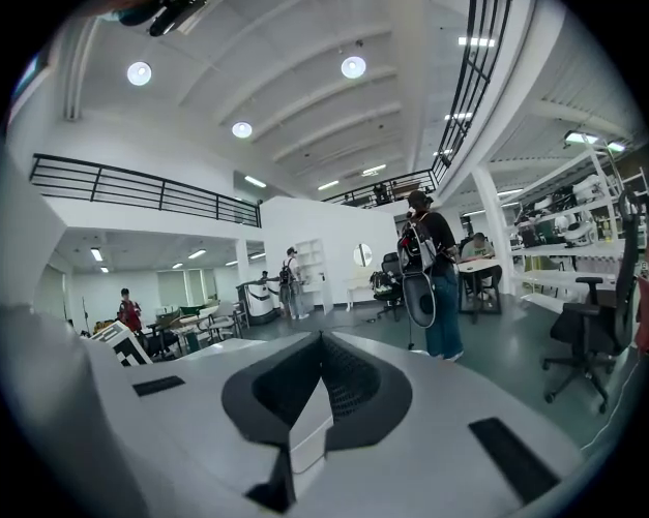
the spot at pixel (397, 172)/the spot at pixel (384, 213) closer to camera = the spot at pixel (384, 213)
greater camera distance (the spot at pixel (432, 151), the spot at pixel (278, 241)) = the spot at pixel (432, 151)
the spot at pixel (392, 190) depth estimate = 15.9ft
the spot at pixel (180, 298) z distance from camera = 18.5ft
